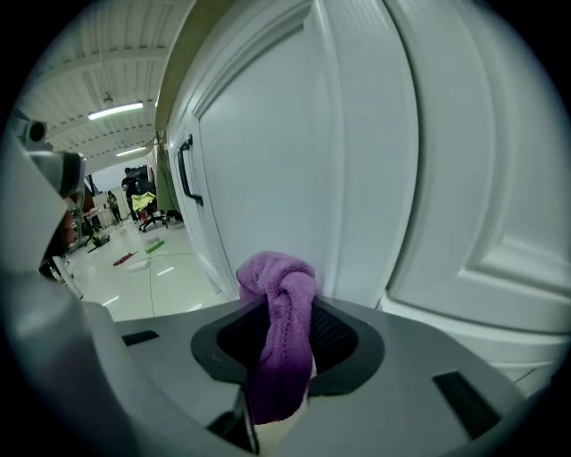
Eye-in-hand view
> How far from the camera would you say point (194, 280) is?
That's 676 mm.
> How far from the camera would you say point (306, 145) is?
That's 68 mm.
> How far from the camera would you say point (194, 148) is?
That's 169 mm.
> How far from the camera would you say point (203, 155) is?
That's 162 mm.
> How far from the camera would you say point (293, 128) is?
That's 69 mm.
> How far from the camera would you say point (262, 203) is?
That's 110 mm.
